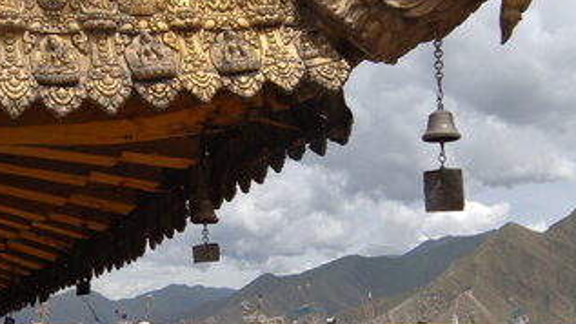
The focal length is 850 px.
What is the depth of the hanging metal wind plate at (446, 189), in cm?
330.1
